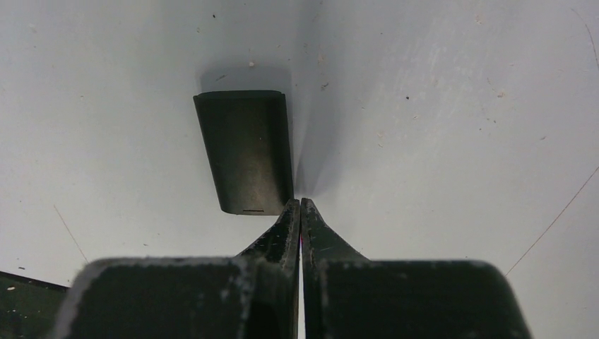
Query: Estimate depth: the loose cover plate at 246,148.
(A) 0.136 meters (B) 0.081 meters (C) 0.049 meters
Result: (A)
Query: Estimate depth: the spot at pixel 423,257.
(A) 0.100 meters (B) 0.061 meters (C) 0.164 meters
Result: (C)
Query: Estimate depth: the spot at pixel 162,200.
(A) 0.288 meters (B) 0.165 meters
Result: (B)
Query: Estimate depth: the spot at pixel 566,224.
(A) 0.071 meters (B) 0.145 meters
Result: (B)
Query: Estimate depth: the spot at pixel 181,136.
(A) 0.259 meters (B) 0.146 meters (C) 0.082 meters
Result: (B)
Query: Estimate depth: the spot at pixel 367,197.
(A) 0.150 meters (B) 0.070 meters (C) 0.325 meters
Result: (A)
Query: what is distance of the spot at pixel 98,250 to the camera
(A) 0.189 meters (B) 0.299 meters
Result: (A)
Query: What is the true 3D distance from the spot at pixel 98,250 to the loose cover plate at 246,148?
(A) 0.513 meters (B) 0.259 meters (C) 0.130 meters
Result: (C)
